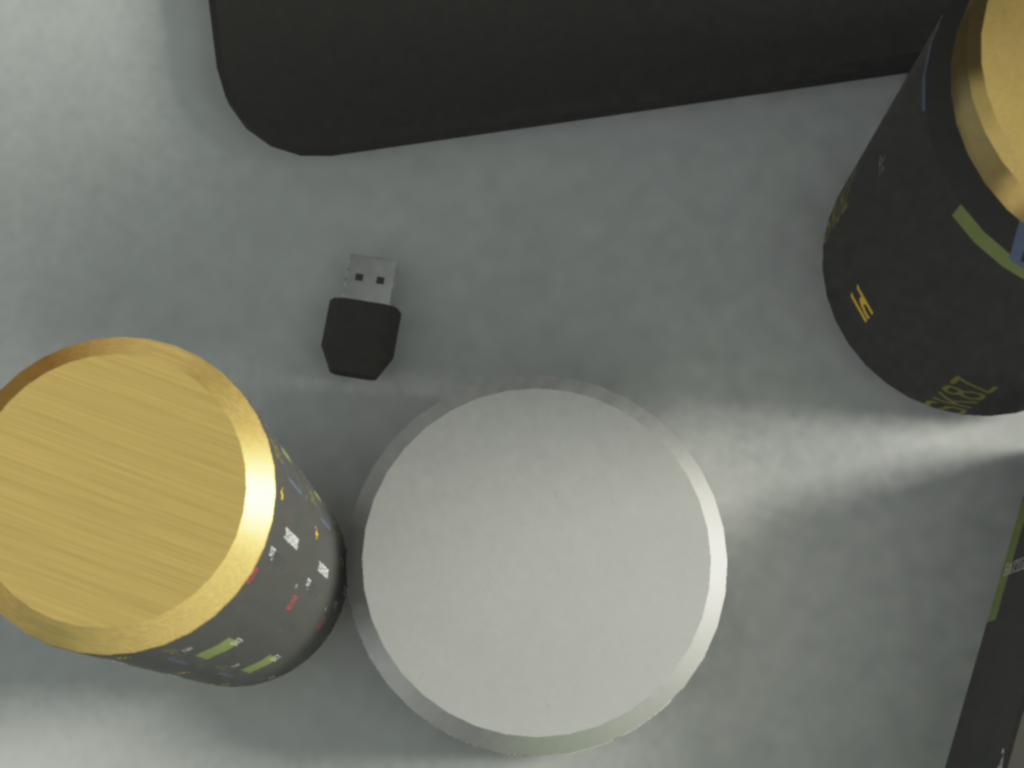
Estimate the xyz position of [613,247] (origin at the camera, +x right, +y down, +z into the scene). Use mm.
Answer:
(26, -34, 421)

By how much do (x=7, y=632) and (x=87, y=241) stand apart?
3.89 inches

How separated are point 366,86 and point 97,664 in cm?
15.6

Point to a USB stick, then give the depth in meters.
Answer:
(363, 320), 0.406 meters

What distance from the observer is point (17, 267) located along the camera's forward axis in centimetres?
42.0

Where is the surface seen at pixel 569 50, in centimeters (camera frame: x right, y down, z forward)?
(1.5, -8.4, 42.2)

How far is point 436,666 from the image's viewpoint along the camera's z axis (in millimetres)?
363

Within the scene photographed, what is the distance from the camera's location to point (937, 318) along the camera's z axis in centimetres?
35.2

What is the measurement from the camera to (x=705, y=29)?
42.3cm

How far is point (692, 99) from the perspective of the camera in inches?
16.68

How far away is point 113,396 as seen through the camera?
10.84 inches

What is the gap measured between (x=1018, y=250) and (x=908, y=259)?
1.67 inches

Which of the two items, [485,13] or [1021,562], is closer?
[1021,562]

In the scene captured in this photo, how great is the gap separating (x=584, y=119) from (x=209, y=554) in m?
0.20

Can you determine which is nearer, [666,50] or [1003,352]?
[1003,352]

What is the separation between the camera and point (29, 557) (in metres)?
0.27

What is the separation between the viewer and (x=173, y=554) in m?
0.27

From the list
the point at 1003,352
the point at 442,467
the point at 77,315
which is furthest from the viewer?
the point at 77,315
